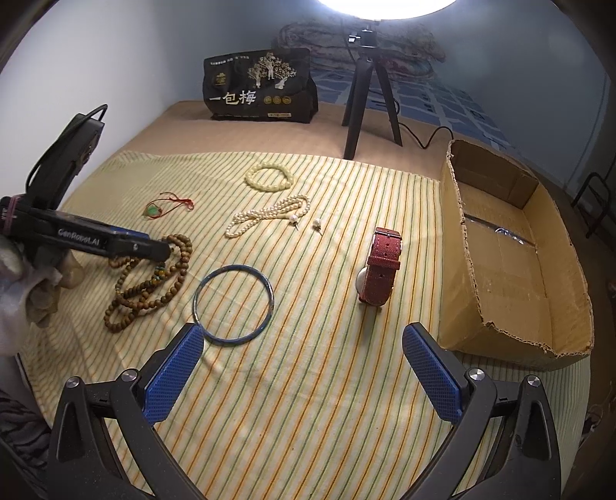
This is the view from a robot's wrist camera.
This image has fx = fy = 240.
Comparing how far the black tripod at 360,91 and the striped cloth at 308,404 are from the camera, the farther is the black tripod.
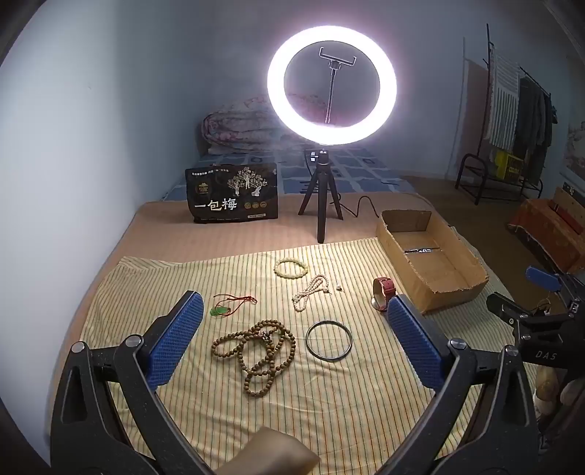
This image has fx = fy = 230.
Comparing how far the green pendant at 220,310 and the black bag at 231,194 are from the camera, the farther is the black bag.
